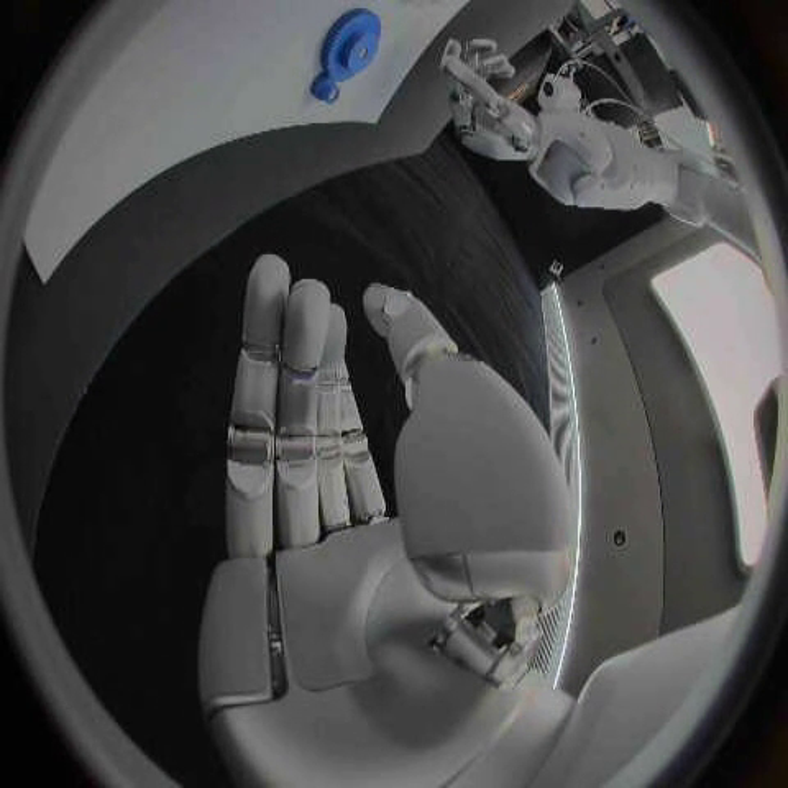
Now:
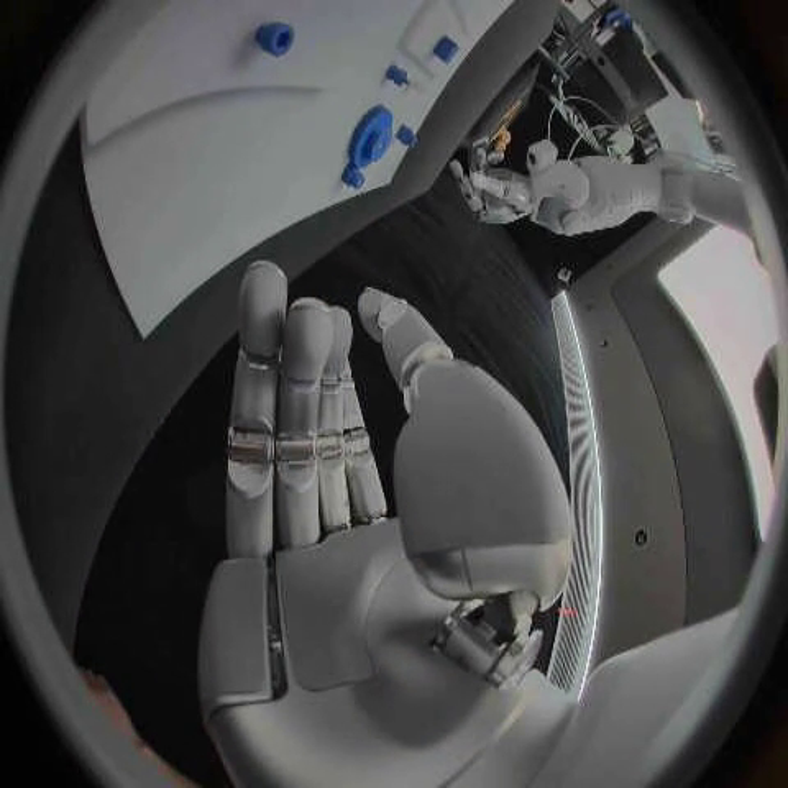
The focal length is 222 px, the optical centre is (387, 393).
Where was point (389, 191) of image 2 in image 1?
[374, 131]
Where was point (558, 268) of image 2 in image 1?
[551, 260]
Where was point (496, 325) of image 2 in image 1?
[484, 307]
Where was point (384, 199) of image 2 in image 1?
[367, 140]
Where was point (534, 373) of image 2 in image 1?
[520, 361]
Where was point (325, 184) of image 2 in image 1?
[287, 92]
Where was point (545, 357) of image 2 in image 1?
[532, 346]
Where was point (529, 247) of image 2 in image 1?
[522, 234]
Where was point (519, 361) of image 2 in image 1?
[506, 347]
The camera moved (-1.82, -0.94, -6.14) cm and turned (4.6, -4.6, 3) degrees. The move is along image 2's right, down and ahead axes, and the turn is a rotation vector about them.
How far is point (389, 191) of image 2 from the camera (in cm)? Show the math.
In image 1: (374, 131)
Lens distortion: too large to triangulate
Depth by eye ≈ 37.5 cm
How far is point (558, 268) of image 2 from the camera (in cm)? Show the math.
In image 1: (551, 260)
Lens distortion: too large to triangulate
Depth by eye ≈ 208.1 cm
